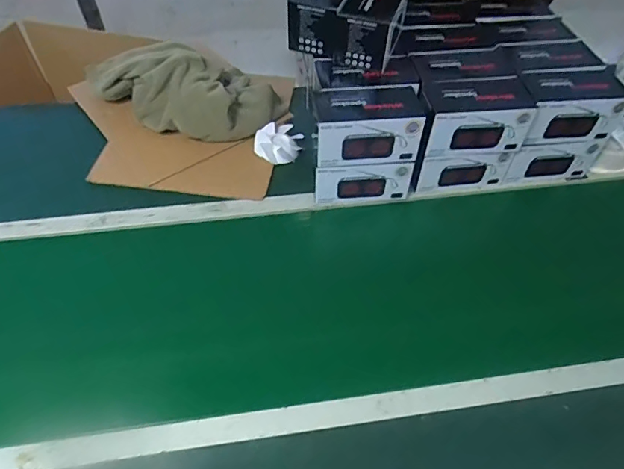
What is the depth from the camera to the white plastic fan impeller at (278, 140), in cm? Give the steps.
Opposite edges: (254, 138), (303, 137)
True size parallel to the image plane ≈ 11.2 cm
Size in the image = sqrt((303 - 254)^2 + (138 - 137)^2) = 49 px
Focal length ≈ 450 px
Depth = focal length * true size / size in the image = 450 * 11.2 / 49 = 102.9 cm
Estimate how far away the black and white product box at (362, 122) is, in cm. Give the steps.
Opposite edges: (315, 123), (426, 115)
True size parallel to the image plane ≈ 21.8 cm
Size in the image = sqrt((426 - 315)^2 + (123 - 115)^2) = 111 px
Depth = focal length * true size / size in the image = 450 * 21.8 / 111 = 88.4 cm
